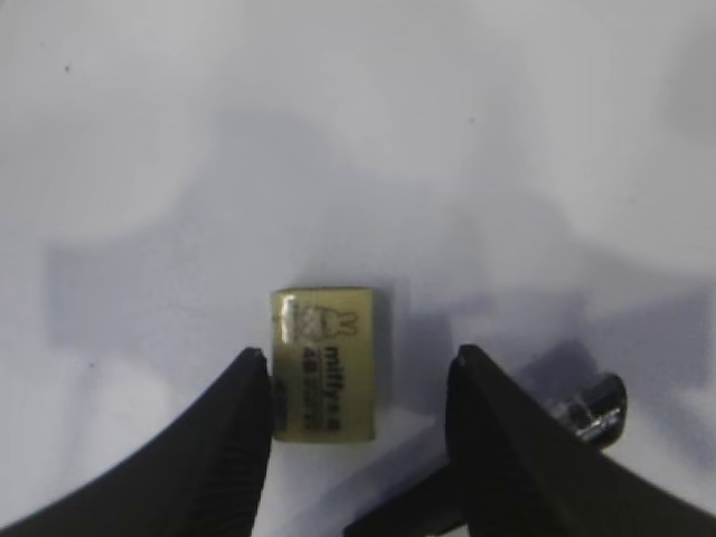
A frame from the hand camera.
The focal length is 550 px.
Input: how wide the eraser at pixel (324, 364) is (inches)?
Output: 0.8 in
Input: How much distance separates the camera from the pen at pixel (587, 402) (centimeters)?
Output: 11.4 cm
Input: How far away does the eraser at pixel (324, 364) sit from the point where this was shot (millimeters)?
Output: 114 mm
